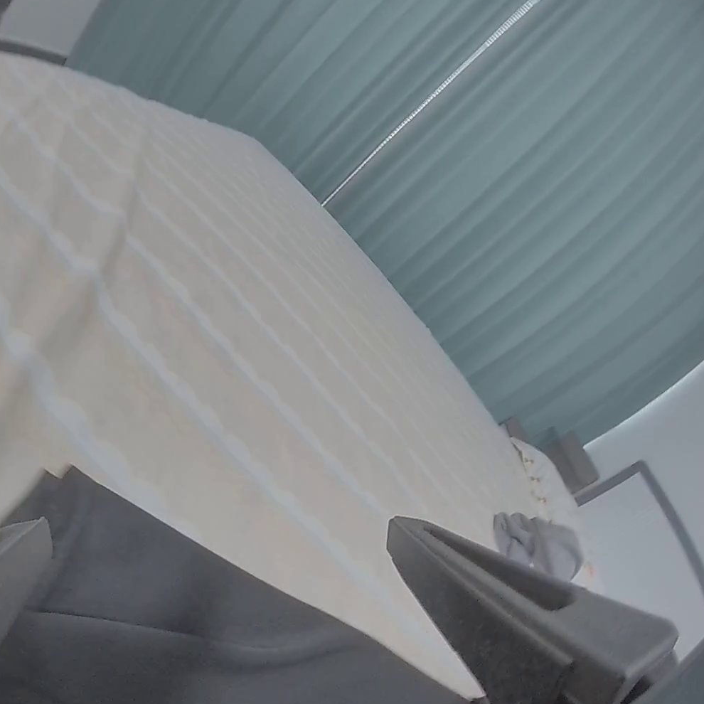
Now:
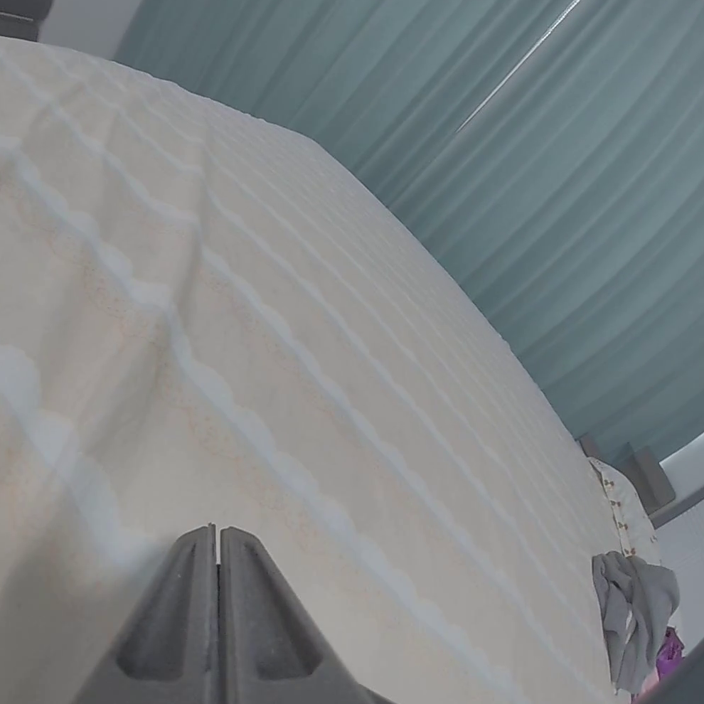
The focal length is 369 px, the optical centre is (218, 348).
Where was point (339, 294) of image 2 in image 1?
[242, 272]
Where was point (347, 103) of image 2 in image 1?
[292, 103]
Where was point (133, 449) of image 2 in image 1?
[67, 354]
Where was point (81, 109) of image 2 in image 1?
[38, 121]
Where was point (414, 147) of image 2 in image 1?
[353, 147]
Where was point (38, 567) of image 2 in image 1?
[7, 408]
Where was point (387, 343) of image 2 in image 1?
[281, 313]
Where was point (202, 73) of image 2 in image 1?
[156, 68]
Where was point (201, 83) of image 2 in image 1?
[155, 77]
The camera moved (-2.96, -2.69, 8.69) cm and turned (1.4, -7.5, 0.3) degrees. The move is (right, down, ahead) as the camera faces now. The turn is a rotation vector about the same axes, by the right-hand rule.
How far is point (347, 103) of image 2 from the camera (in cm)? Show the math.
In image 1: (292, 103)
Lens distortion: too large to triangulate
Depth by eye ≈ 126.9 cm
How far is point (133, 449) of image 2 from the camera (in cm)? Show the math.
In image 1: (67, 354)
Lens distortion: small
With the camera's turn undone = (67, 354) rotated by (-1.4, 7.5, -0.3) degrees = (121, 363)
Disparity in y = 363 - 449 = -86 px
Pixels from centre = 363 - 348 = 15 px
Depth = (focal length · move down - pixels from centre · move ahead) / disparity = (369 · (-2.69) - 15 · 8.69) / (-86) = (-992.61 - 130.35) / (-86) = -1122.96 / (-86) = 13.1 cm
